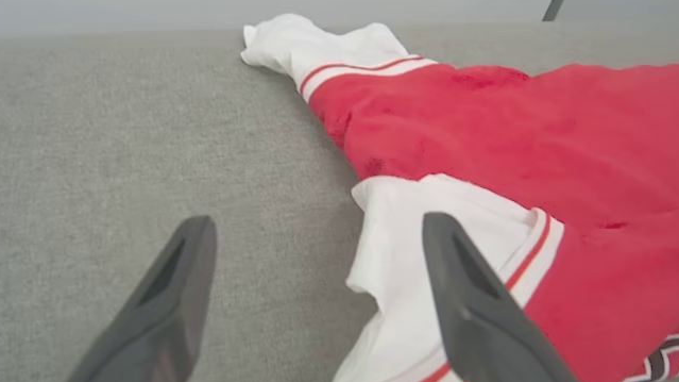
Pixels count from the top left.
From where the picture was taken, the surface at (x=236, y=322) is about 0.235 m away.
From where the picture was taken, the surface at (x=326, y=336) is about 0.236 m away.
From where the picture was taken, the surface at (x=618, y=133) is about 0.334 m away.
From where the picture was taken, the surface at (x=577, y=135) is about 0.329 m away.
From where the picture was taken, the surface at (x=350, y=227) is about 0.271 m away.
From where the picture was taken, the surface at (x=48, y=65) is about 0.337 m away.
